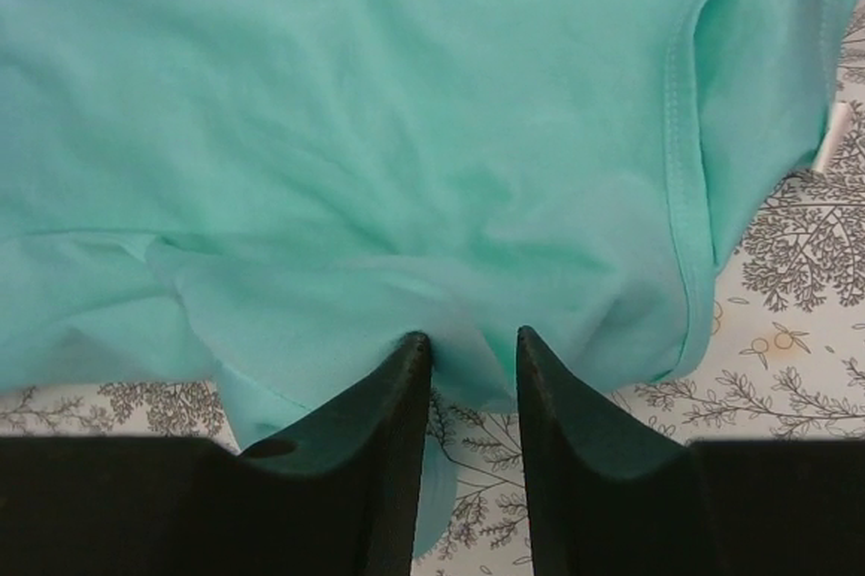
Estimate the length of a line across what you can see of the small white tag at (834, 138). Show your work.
Actual size: about 2.8 cm
Edges: (822, 174), (846, 103)
Size in pixels = sqrt((846 - 822)^2 + (174 - 103)^2) = 75 px
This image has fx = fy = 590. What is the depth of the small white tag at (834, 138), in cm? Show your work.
Depth = focal length * actual size / size in pixels = 590 * 2.8 / 75 = 22.0 cm
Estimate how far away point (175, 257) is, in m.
0.28
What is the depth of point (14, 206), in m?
0.32
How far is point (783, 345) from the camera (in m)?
0.23
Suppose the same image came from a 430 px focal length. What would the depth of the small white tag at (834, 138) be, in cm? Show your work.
Depth = focal length * actual size / size in pixels = 430 * 2.8 / 75 = 16.1 cm
